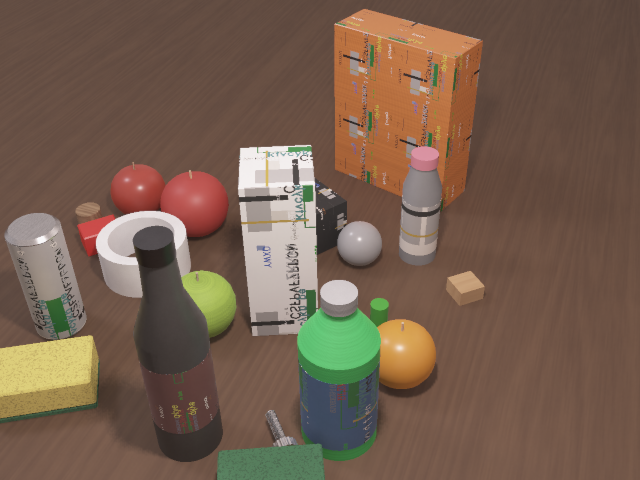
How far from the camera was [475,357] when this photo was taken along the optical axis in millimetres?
771

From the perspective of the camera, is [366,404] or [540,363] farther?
[540,363]

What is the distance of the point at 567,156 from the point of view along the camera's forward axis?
107.7 cm

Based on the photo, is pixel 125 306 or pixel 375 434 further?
pixel 125 306

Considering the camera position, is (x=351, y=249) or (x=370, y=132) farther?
(x=370, y=132)

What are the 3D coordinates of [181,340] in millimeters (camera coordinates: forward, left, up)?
(591, 109, -79)

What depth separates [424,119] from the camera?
2.996 ft

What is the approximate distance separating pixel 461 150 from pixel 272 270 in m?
0.338

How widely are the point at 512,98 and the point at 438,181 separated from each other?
0.458 meters

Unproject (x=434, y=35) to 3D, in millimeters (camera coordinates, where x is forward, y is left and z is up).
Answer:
(894, -136, 243)

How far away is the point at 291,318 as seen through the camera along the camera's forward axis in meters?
0.787

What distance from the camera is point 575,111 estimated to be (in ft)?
3.880

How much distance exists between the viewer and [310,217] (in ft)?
2.326

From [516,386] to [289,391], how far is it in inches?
8.78

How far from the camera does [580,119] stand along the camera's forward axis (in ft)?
3.812

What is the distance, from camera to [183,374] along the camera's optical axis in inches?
23.96

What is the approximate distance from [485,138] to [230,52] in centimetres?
52.3
